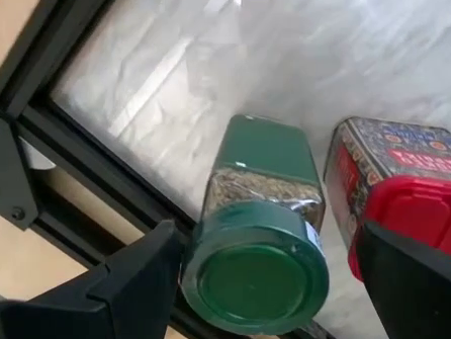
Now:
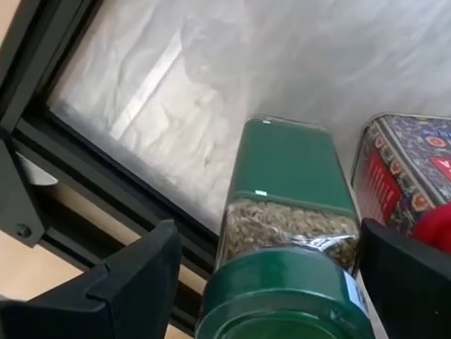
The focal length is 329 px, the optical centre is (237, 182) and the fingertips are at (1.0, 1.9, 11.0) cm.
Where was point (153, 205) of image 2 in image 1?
[143, 194]
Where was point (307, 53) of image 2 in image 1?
[287, 61]
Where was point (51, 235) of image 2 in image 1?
[43, 219]
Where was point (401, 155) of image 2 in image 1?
[362, 145]
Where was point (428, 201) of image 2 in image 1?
[378, 176]
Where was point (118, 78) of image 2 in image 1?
[119, 75]
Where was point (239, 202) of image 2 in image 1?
[222, 169]
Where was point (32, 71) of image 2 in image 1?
[42, 63]
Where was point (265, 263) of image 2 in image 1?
[244, 209]
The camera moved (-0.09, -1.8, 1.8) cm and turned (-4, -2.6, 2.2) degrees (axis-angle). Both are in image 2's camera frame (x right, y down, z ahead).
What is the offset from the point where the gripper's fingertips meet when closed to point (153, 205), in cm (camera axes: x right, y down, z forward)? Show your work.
Same point in image 1: (143, 194)
Lens distortion: small
Without the rotation = (143, 194) rotated by (4, 2.6, -2.2) degrees = (159, 174)
Disparity in y = 174 − 205 = -31 px
Pixels from centre = 174 − 182 = -8 px
Depth = (focal length × move down − pixels from centre × move ahead) ÷ disparity = (329 × (-1.8) − (-8) × 1.8) ÷ (-31) = (-592.2 − (-14.4)) ÷ (-31) = -577.8 ÷ (-31) = 18.6 cm
Right of the camera = (x − centre x) × depth ÷ focal length = (153 − 237) × 18.6 ÷ 329 = -4.7 cm
Down from the camera = (y − centre y) × depth ÷ focal length = (205 − 182) × 18.6 ÷ 329 = 1.3 cm
From the fingertips = (right, down, depth) − fingertips = (-4.7, 1.3, 18.6) − (1.0, 1.9, 11.0) = (-5.7, -0.6, 7.6) cm
Between the fingers? no
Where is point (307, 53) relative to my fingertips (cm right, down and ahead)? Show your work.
Same point in image 1: (287, 61)
Lens distortion: small
Without the rotation = (287, 61) rotated by (4, 2.6, -2.2) degrees = (299, 31)
Disparity in y = 31 − 53 = -22 px
Pixels from centre = 31 − 182 = -151 px
Depth = (focal length × move down − pixels from centre × move ahead) ÷ disparity = (329 × (-1.8) − (-151) × 1.8) ÷ (-22) = (-592.2 − (-271.8)) ÷ (-22) = -320.4 ÷ (-22) = 14.6 cm
Right of the camera = (x − centre x) × depth ÷ focal length = (307 − 237) × 14.6 ÷ 329 = 3.1 cm
Down from the camera = (y − centre y) × depth ÷ focal length = (53 − 182) × 14.6 ÷ 329 = -5.7 cm
From the fingertips = (right, down, depth) − fingertips = (3.1, -5.7, 14.6) − (1.0, 1.9, 11.0) = (2.1, -7.6, 3.6) cm
Between the fingers? no
